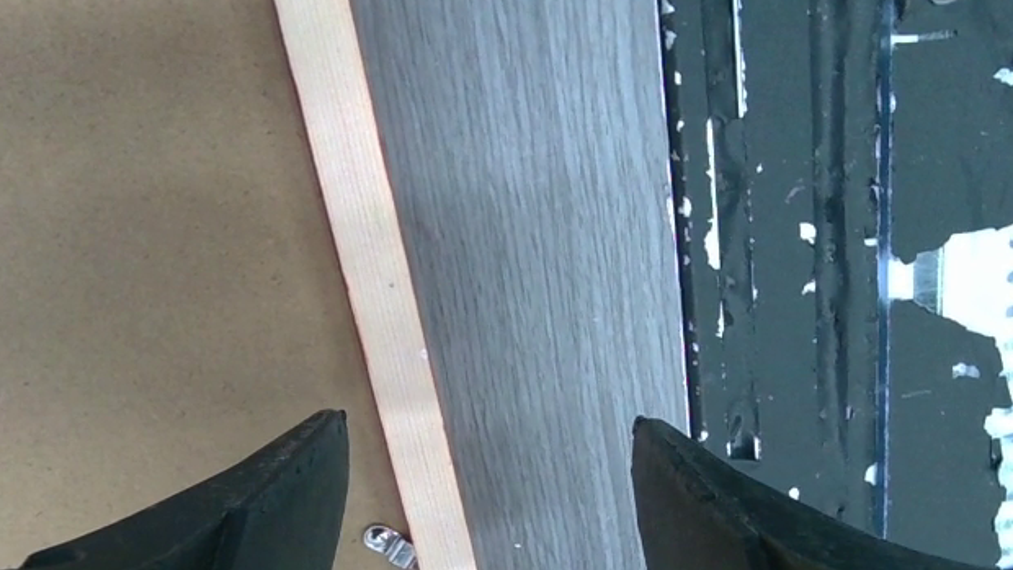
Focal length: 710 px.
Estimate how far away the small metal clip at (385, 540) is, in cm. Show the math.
True span: about 1.7 cm
Edges: (367, 529), (415, 560)
Apparent span = sqrt((415 - 367)^2 + (560 - 529)^2) = 57 px
Depth = focal length * true span / apparent span = 710 * 1.7 / 57 = 21.2 cm
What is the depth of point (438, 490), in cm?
20.1
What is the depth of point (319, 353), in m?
0.189
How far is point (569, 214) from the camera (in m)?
0.190
